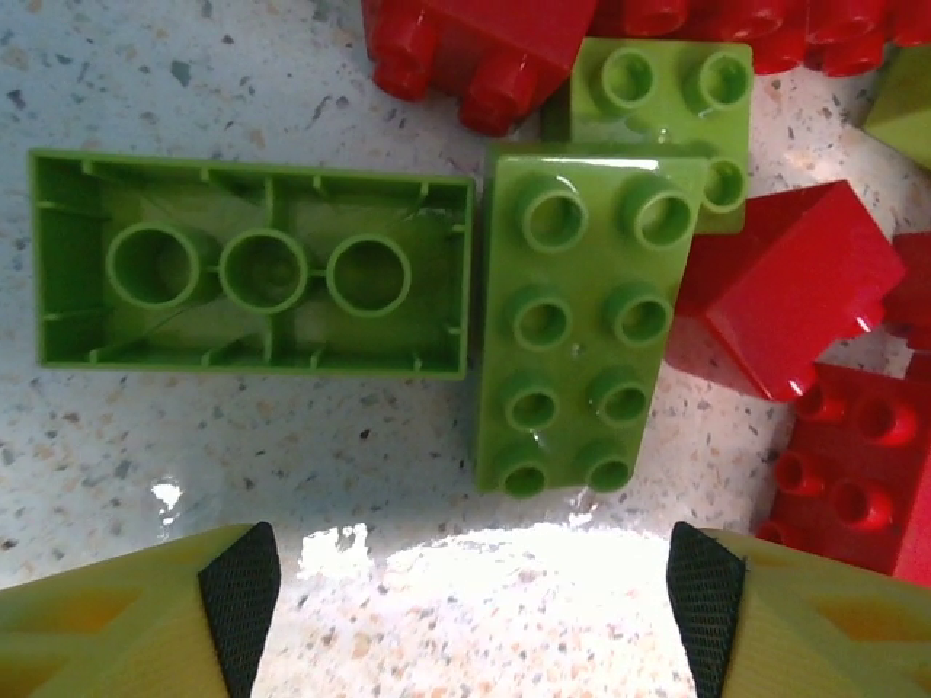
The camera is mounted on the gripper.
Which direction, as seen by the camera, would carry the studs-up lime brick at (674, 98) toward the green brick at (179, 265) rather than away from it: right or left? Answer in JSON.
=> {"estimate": "left"}
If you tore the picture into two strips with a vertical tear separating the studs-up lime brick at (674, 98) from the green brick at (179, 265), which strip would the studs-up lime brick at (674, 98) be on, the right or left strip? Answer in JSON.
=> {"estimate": "right"}
